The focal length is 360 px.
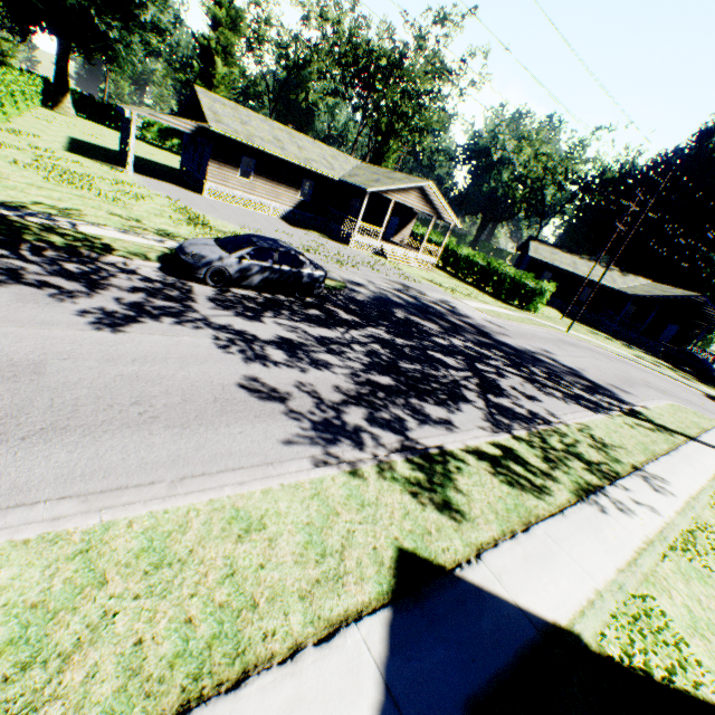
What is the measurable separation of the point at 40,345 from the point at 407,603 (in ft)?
22.9

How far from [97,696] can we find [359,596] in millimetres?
2420

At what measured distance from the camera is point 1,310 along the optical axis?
6555 mm

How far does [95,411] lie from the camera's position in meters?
5.25

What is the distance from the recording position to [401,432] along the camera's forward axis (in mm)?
7582

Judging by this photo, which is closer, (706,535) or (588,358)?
(706,535)

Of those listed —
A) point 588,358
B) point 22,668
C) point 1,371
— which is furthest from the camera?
point 588,358

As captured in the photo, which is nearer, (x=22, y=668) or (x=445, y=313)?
(x=22, y=668)

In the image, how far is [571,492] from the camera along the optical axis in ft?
25.0

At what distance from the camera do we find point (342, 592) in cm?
405

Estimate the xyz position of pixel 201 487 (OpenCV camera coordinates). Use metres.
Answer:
(-2.07, 1.73, 4.75)

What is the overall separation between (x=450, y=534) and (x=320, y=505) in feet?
6.72

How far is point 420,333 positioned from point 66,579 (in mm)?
12632

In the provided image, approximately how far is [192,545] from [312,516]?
1490 millimetres

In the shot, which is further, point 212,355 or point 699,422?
point 699,422

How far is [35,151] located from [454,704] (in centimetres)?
2884

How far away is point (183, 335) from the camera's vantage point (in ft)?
26.1

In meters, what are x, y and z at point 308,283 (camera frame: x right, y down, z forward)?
(-1.74, -2.66, 12.80)

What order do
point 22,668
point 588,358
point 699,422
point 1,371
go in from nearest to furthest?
point 22,668 < point 1,371 < point 699,422 < point 588,358

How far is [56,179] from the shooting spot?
1581 cm

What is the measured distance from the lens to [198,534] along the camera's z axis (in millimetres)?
4062

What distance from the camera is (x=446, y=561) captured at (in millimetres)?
4918

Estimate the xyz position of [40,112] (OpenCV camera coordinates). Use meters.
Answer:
(-33.72, -26.11, 38.06)
